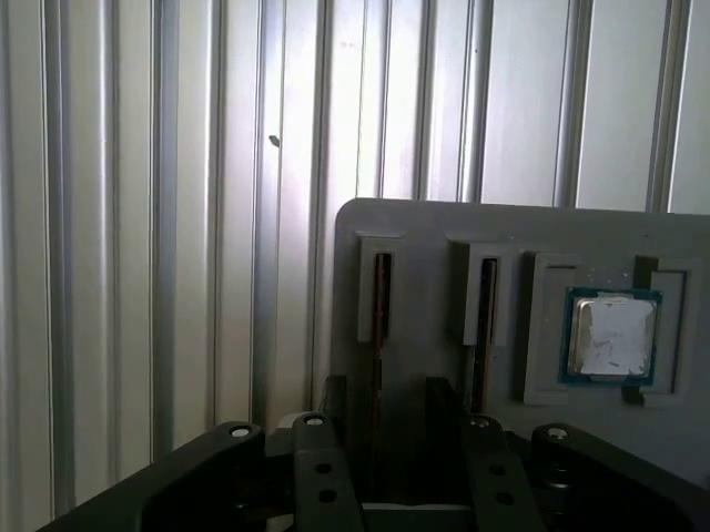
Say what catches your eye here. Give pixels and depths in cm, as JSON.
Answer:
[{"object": "square silver processor chip", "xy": [609, 336], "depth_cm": 16.1}, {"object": "grey parts tray", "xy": [444, 227], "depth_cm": 16.5}, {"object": "ribbed aluminium table", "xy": [168, 222], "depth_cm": 17.1}]

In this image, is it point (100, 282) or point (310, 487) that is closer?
point (310, 487)

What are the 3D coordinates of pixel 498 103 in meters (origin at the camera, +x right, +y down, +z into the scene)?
(0.056, -0.066, 0.171)

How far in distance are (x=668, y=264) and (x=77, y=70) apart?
0.23 metres

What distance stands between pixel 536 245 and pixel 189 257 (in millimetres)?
135

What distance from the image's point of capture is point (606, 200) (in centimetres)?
17.5

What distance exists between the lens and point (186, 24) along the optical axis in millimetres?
164

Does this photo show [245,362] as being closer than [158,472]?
No

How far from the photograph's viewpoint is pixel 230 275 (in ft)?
0.57

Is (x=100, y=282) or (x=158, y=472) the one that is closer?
(x=158, y=472)

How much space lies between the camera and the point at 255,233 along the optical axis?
0.566 feet

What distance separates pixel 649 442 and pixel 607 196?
102 millimetres

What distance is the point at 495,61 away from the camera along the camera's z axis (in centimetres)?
16.9

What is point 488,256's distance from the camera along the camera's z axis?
0.15 m

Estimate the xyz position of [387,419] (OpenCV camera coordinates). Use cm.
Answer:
(1.2, 5.8, 17.1)

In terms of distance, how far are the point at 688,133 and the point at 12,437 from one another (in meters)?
0.30

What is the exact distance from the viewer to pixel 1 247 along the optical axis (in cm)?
16.9

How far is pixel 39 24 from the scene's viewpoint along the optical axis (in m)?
0.16
